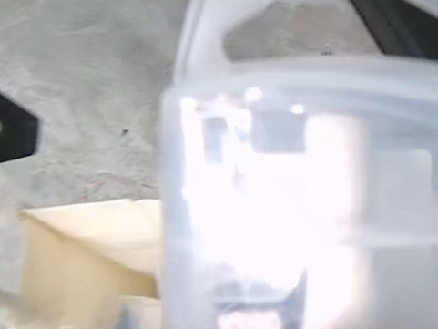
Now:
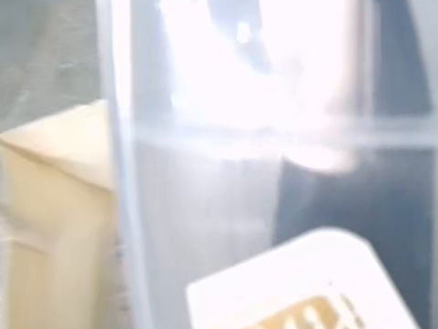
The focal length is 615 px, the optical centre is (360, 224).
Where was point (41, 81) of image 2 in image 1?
out of view
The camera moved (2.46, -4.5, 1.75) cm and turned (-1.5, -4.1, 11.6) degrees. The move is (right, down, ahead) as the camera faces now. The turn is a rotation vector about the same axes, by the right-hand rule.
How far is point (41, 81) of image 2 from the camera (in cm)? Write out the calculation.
In image 1: out of view, so can't triangulate
Depth by eye: about 50.0 cm
